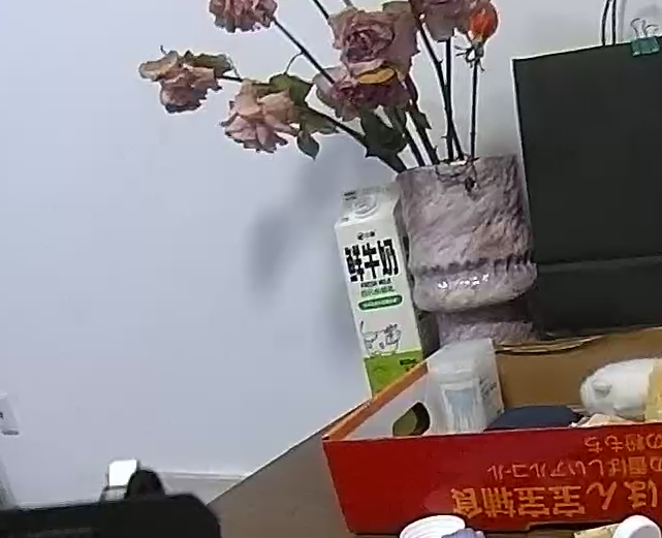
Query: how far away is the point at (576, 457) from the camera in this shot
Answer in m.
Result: 0.422
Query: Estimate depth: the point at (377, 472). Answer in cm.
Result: 49.4
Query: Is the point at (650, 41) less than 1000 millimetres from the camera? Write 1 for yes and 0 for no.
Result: 1
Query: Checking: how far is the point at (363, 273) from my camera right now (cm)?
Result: 85.9
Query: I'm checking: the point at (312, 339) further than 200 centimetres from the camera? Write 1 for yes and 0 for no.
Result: 0
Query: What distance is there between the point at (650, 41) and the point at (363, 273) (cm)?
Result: 39.4
